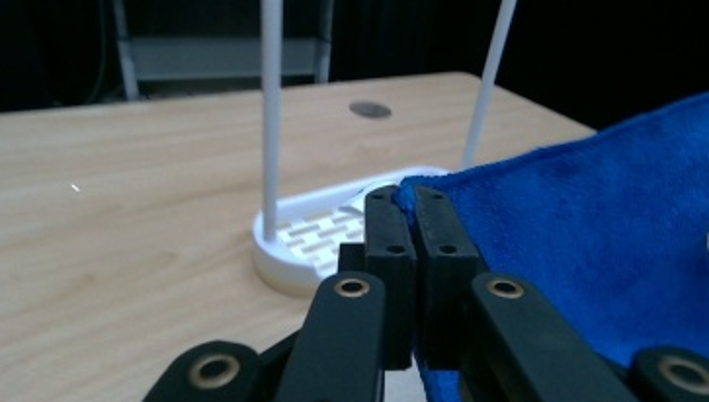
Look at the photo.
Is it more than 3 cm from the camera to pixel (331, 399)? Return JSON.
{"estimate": true}
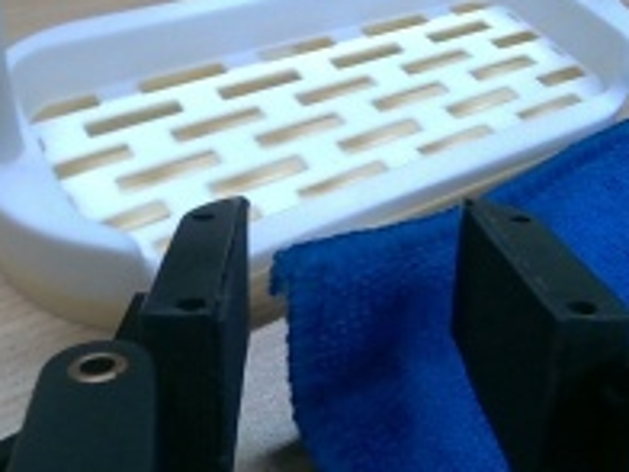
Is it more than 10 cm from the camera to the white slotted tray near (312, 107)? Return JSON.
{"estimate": true}
